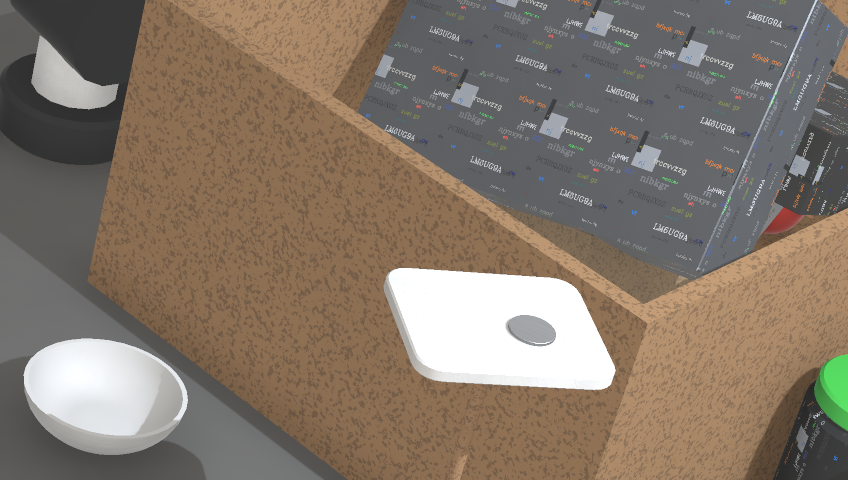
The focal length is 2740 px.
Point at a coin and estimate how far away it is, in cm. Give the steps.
Pixel: (532, 330)
Edges: (509, 323), (554, 338)
Span in pixels = sqrt((554 - 509)^2 + (338 - 323)^2) = 47 px
Physical span ≈ 2.4 cm
Depth = focal length * physical span / span in pixels = 2740 * 2.4 / 47 = 139.9 cm
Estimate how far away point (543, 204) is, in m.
1.739
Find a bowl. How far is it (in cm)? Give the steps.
Pixel: (104, 395)
Edges: (26, 397), (186, 397)
Span in pixels = 186 - 26 = 160 px
Physical span ≈ 9.9 cm
Depth = focal length * physical span / span in pixels = 2740 * 9.9 / 160 = 169.5 cm
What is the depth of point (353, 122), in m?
1.591
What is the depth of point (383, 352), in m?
1.622
